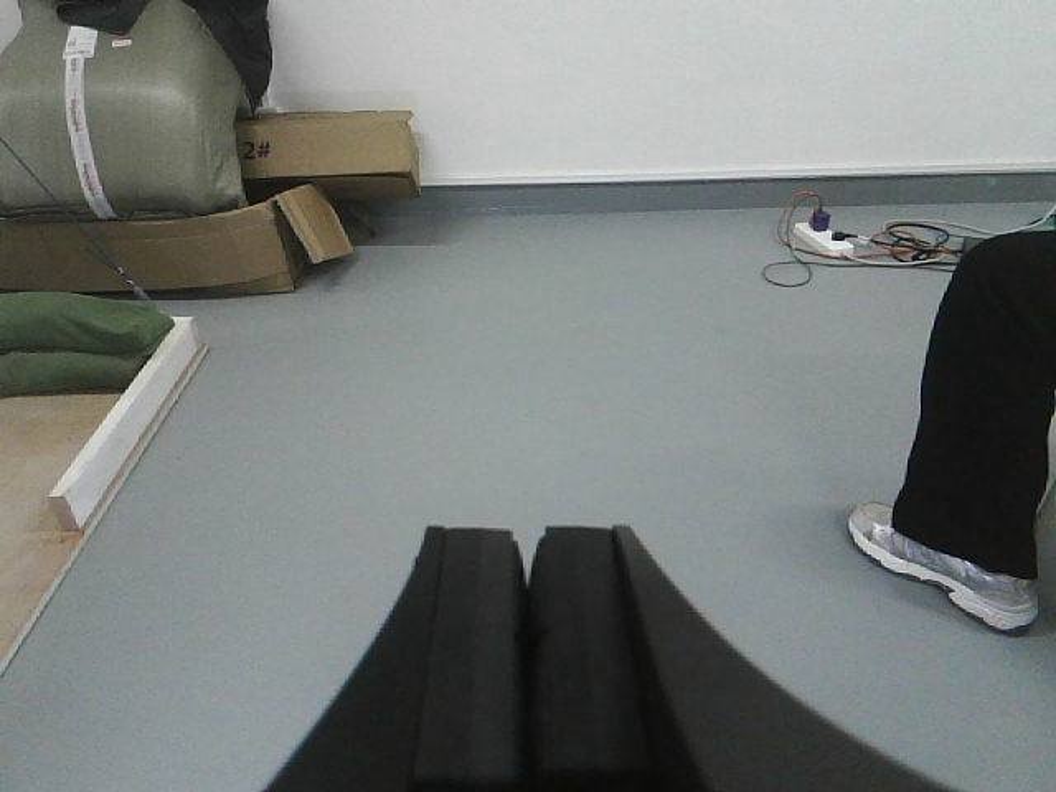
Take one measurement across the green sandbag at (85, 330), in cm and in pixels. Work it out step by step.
Real size ≈ 12.7 cm
Endpoints: (85, 352), (86, 296)
Size in the image = sqrt((86 - 85)^2 + (352 - 296)^2) = 56 px
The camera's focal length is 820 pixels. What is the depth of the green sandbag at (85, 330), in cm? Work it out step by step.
Distance = focal length * real size / size in the image = 820 * 12.7 / 56 = 186.0 cm
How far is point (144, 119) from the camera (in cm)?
203.7
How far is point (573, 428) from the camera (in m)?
1.70
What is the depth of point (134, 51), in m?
2.08
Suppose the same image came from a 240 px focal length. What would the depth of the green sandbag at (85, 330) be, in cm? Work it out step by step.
Distance = focal length * real size / size in the image = 240 * 12.7 / 56 = 54.4 cm
